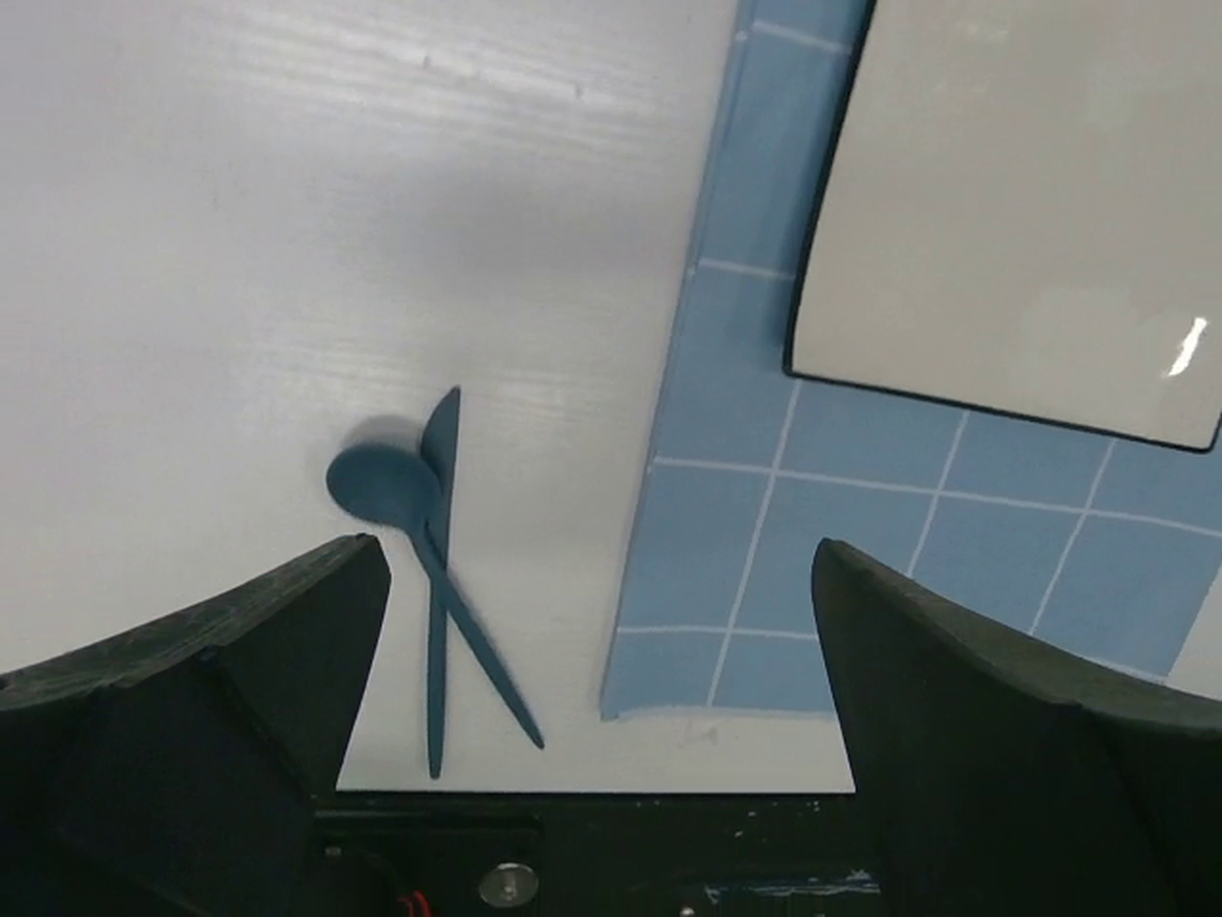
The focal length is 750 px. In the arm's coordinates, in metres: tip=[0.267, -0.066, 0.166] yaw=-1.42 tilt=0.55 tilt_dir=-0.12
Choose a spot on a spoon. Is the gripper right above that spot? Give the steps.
Spoon: at (384, 486)
Going straight down, the gripper lands at: (547, 366)
Gap right in the picture ≈ -0.065 m
Gap up in the picture ≈ -0.045 m
Picture right, in the arm's axes = (cos(yaw), sin(yaw)) = (cos(-1.42), sin(-1.42)) = (0.150, -0.989)
Picture up, in the arm's axes = (-sin(yaw), cos(yaw)) = (0.989, 0.150)
Move = gap right × picture right + gap up × picture up = -0.065 × (0.150, -0.989) + (-0.045) × (0.989, 0.150) = (-0.054, 0.058) m
New position = tip + move = (0.267, -0.066) + (-0.054, 0.058) = (0.213, -0.008) m
Length of the move = √((-0.054)² + 0.058²) = 0.079 m
Lined up (within 0.02 m)? 0.079 ≥ 0.02, so no
